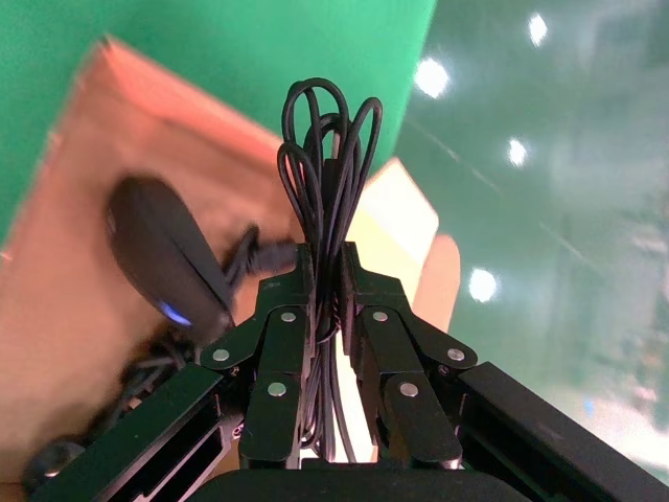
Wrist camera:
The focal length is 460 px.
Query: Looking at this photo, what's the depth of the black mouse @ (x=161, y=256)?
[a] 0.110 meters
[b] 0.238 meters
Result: [b]
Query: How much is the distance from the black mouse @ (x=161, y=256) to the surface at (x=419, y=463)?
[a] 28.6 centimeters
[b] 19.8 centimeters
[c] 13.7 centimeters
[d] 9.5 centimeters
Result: [b]
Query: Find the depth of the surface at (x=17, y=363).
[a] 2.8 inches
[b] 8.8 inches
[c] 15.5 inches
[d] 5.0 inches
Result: [b]
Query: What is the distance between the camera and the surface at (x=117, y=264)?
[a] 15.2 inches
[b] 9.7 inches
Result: [b]
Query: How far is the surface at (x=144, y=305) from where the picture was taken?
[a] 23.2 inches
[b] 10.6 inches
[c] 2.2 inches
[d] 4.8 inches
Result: [b]
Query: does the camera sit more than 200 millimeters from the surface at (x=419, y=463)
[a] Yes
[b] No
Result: [b]
